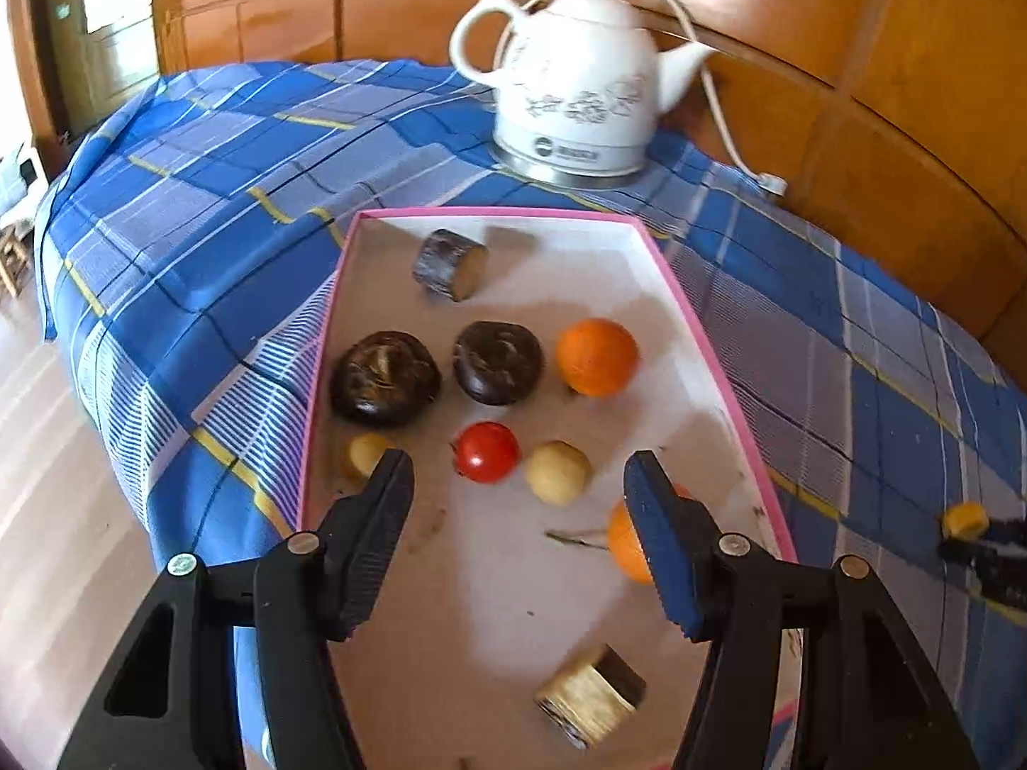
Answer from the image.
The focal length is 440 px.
Query: If the items were numbered upward starting from the bottom of the picture, which of the pale yellow ball located at (559,471) or the similar chunk located at (591,705) gets the smaller number?
Result: The similar chunk
Query: If only the left half of the picture were blacked out, would the blue plaid cloth located at (224,182) be mostly blacked out too?
Result: Yes
Query: Would the blue plaid cloth located at (224,182) mostly fit inside a crop of the image's left half?
Result: Yes
Query: If a cord tied at the lens exactly reached the similar chunk located at (591,705), would it be too short for the orange located at (597,357)?
Result: Yes
